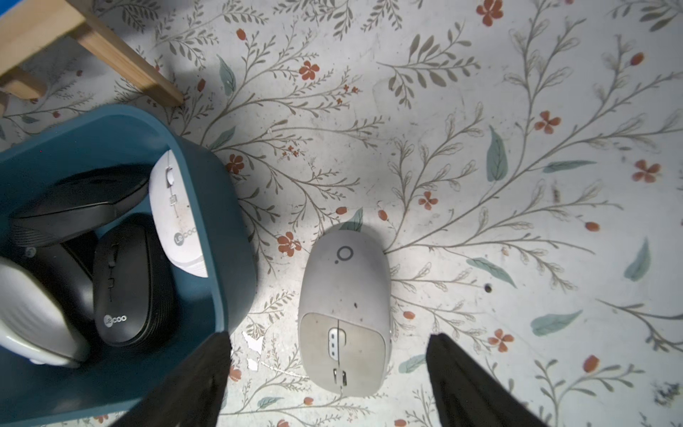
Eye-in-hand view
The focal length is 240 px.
the grey mouse at (345, 317) distance to camera (cm) ... 15
range to point (115, 330) (cm) ... 18
depth to point (58, 272) (cm) ... 20
measured distance point (454, 26) to the grey mouse at (345, 317) (cm) ... 20
range point (599, 156) to point (115, 330) (cm) ... 36
